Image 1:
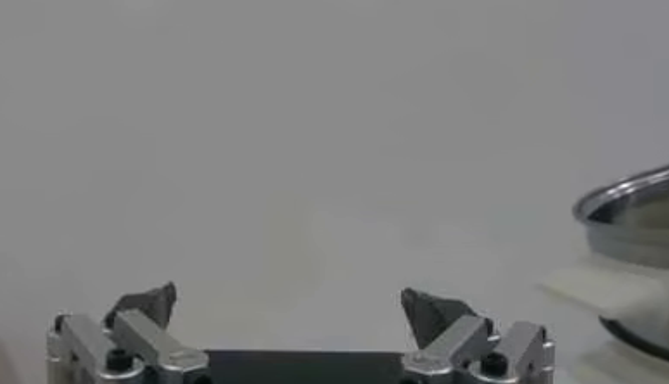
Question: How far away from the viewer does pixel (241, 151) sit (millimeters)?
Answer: 650 millimetres

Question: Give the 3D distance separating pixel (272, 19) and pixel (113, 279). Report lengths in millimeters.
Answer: 357 millimetres

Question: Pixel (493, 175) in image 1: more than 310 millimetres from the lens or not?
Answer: yes

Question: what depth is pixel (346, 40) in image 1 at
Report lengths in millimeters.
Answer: 642 millimetres

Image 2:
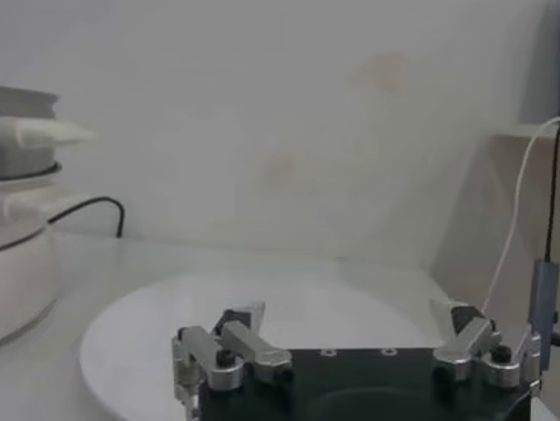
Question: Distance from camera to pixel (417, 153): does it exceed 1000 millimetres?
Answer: no

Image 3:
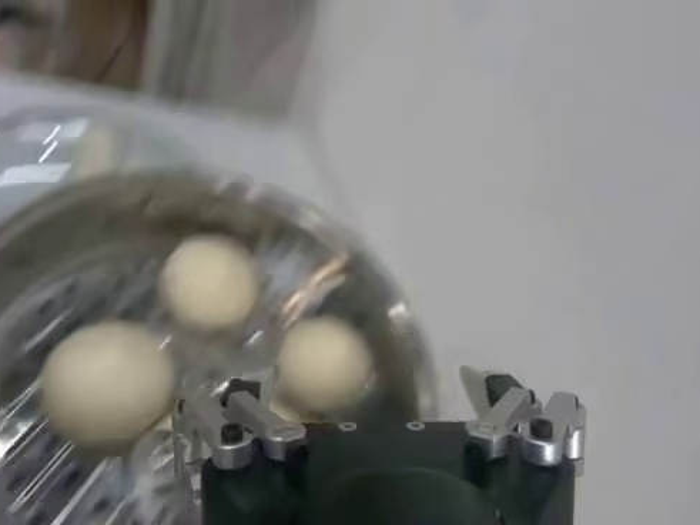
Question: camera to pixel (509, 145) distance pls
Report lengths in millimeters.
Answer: 537 millimetres

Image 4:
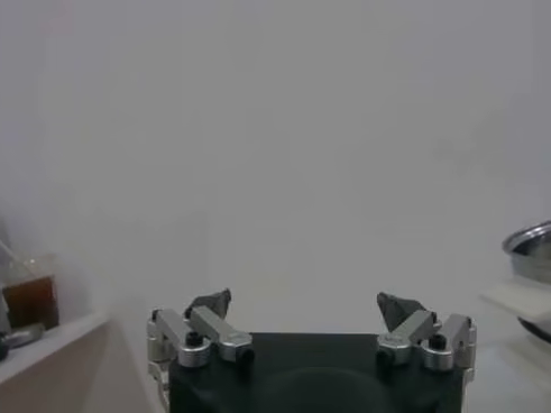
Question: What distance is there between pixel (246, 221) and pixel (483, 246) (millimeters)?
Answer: 410 millimetres

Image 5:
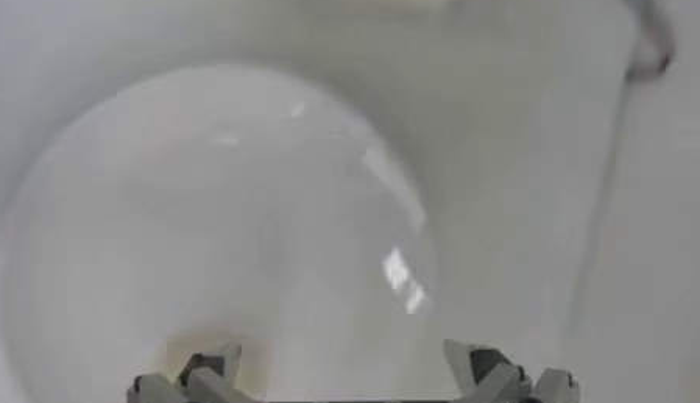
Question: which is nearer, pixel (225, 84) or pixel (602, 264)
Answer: pixel (225, 84)

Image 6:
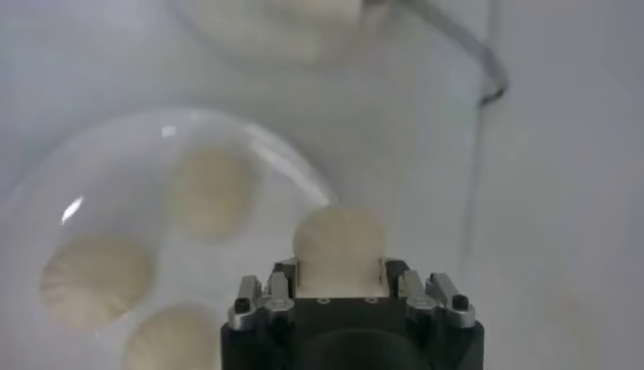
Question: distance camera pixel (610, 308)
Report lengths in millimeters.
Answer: 422 millimetres

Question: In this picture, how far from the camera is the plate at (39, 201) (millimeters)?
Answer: 254 millimetres

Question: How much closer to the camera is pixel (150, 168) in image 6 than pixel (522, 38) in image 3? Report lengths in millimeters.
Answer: 244 millimetres

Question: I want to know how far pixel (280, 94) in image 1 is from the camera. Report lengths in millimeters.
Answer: 645 millimetres

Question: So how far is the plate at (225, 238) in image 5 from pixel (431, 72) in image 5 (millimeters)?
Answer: 222 millimetres

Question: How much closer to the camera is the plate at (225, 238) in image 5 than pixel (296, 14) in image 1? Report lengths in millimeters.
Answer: 252 millimetres

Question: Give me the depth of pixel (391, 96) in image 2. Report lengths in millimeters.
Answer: 677 millimetres

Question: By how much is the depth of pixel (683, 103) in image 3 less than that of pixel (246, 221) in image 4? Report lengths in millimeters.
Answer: 272 millimetres

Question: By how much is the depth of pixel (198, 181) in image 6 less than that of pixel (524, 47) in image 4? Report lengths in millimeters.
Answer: 295 millimetres

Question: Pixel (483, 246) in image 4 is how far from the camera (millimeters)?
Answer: 612 millimetres

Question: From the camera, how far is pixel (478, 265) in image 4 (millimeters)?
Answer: 616 millimetres

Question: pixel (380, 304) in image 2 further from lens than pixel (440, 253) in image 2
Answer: no

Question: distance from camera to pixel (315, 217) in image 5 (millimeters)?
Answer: 406 millimetres

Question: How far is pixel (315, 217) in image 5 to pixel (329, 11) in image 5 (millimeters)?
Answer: 161 millimetres

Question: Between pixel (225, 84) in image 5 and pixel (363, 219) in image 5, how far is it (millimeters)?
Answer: 150 millimetres

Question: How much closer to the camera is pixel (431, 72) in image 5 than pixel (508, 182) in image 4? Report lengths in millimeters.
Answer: 150 millimetres

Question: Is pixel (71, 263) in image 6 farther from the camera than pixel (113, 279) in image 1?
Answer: no

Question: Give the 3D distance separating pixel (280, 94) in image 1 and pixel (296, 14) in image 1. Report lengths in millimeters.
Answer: 92 millimetres

